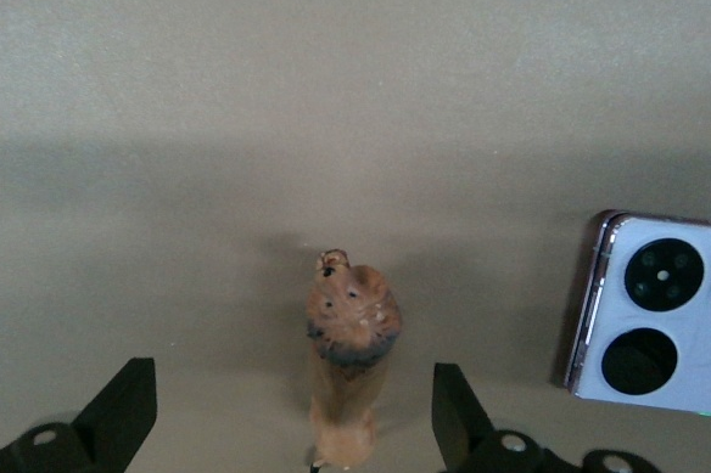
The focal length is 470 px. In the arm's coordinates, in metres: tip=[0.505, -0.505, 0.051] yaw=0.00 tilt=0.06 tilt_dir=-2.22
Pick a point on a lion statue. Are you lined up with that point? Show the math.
Lion statue: pixel (347, 384)
Spot straight below the gripper: (307, 333)
Error right in the image ~ 0.018 m
Error up in the image ~ -0.001 m
Image right, in the arm's axes = (cos(yaw), sin(yaw)) = (cos(0.00), sin(0.00)) = (1.000, 0.000)
Image up, in the arm's axes = (-sin(yaw), cos(yaw)) = (0.000, 1.000)
Move = error right * image right + error up * image up = 0.018 * (1.000, 0.000) + (-0.001) * (0.000, 1.000) = (0.018, -0.001) m
New position = tip + move = (0.505, -0.505) + (0.018, -0.001) = (0.523, -0.506) m
Distance to move = sqrt(0.018**2 + (-0.001)**2) = 0.018 m
Lined up (within 0.02 m)? 0.018 < 0.02, so yes
